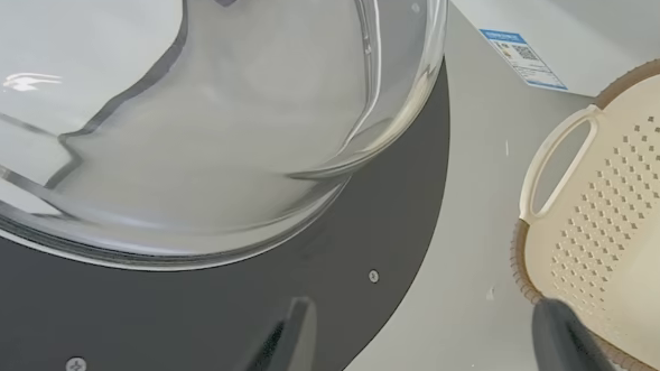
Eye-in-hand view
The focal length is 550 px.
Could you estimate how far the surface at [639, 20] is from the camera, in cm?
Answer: 43.0
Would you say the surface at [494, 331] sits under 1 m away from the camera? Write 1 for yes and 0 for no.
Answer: 1
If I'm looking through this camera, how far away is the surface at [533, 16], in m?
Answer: 0.529
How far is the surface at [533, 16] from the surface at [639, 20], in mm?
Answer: 115
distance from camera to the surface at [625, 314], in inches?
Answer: 18.9
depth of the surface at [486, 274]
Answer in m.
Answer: 0.642
